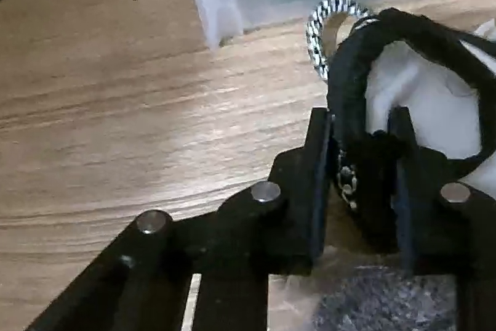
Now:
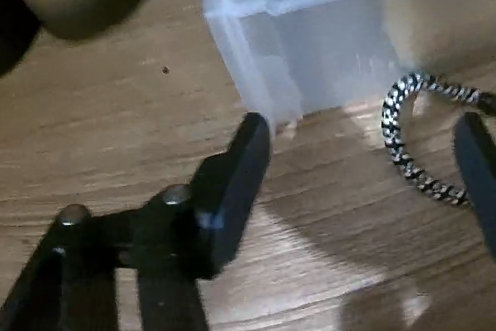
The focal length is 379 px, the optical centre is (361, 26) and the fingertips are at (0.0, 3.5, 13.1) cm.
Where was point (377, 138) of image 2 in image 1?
[303, 52]
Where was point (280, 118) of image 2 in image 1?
[225, 28]
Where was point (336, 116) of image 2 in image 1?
[271, 33]
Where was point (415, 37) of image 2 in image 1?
out of view
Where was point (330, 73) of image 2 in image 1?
out of view
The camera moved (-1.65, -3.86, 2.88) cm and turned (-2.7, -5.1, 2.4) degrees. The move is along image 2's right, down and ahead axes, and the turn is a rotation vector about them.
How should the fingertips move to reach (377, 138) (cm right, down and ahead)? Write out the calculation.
Match in image 1: (303, 52)
Lens distortion: small
Without the rotation = (303, 52) rotated by (2.7, 5.1, -2.4) degrees = (338, 36)
Shift in y = 36 − 138 = -102 px
Pixels from centre = 36 − 26 = 10 px
Depth = (focal length × move down − pixels from centre × move ahead) ÷ shift = (379 × (-3.86) − 10 × 2.88) ÷ (-102) = (-1462.94 − 28.8) ÷ (-102) = -1491.74 ÷ (-102) = 14.6 cm
Right of the camera ≈ 0.6 cm
Down from the camera ≈ 4.5 cm
Offset = (right, down, depth) − fingertips = (0.6, 4.5, 14.6) − (0.0, 3.5, 13.1) = (0.6, 1.0, 1.5) cm
If I closed now, would that point be between the fingertips? maybe
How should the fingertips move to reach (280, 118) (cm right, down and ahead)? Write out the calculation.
Match in image 1: (225, 28)
Lens distortion: small
Without the rotation = (225, 28) rotated by (2.7, 5.1, -2.4) degrees = (262, 15)
Shift in y = 15 − 118 = -103 px
Pixels from centre = 15 − 26 = -11 px
Depth = (focal length × move down − pixels from centre × move ahead) ÷ shift = (379 × (-3.86) − (-11) × 2.88) ÷ (-103) = (-1462.94 − (-31.68)) ÷ (-103) = -1431.26 ÷ (-103) = 13.9 cm
Right of the camera ≈ -3.1 cm
Down from the camera ≈ 3.5 cm
Offset = (right, down, depth) − fingertips = (-3.1, 3.5, 13.9) − (0.0, 3.5, 13.1) = (-3.1, 0.0, 0.8) cm
If I closed now, would that point be between the fingertips? maybe
